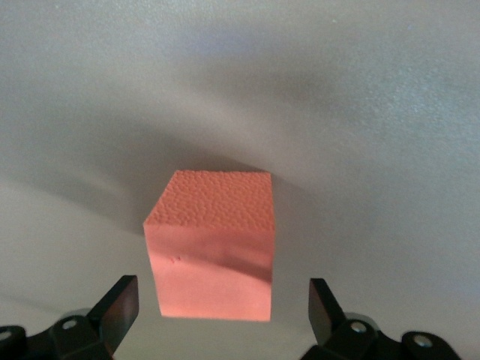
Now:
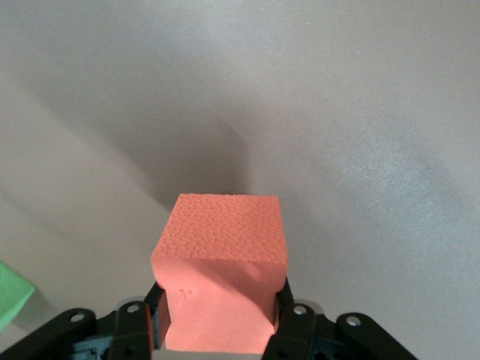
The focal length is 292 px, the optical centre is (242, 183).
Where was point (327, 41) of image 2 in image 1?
[361, 34]
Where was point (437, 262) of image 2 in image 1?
out of view
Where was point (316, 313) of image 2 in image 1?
on the gripper
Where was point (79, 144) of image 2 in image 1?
[131, 244]
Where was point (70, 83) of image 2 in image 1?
[98, 193]
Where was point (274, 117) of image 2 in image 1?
[326, 141]
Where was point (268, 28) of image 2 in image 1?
[285, 50]
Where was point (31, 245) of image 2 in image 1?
[127, 344]
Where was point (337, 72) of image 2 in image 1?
[384, 63]
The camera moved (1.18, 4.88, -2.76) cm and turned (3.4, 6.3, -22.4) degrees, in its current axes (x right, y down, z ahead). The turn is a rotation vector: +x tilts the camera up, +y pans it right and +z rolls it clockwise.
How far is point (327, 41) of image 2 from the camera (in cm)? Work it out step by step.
Match in image 1: (361, 34)
Lens distortion: small
Without the rotation = (361, 34) rotated by (-3.4, -6.3, 22.4) degrees = (364, 107)
Parallax in y = 107 - 41 = 66 px
Pixels from centre = 107 - 183 = -76 px
Depth = (focal length × move down - pixels from centre × move ahead) / parallax = (292 × 4.88 - (-76) × (-2.76)) / 66 = (1424.96 - 209.76) / 66 = 1215.2 / 66 = 18.4 cm
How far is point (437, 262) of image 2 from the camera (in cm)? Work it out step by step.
Match in image 1: out of view, so can't triangulate
Estimated depth ≈ 23.6 cm
